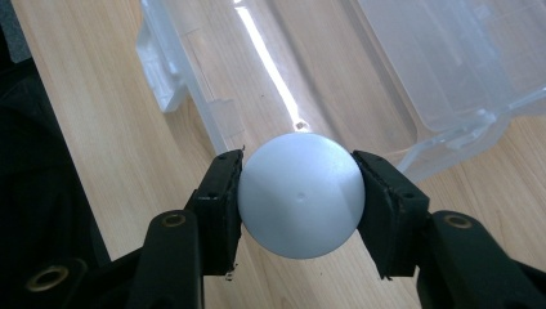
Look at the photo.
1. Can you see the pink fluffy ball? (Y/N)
N
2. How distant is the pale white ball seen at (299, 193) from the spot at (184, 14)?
Approx. 282 millimetres
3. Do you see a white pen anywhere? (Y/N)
N
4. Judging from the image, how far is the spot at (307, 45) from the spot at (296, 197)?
Approx. 246 millimetres
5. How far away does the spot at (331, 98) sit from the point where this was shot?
Approx. 285 millimetres
